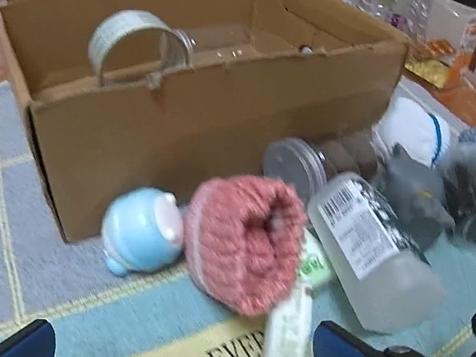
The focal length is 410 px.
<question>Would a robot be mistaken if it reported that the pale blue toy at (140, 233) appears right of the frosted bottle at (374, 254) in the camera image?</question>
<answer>yes</answer>
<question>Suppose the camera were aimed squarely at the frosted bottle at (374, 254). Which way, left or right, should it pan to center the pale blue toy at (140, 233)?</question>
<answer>left</answer>
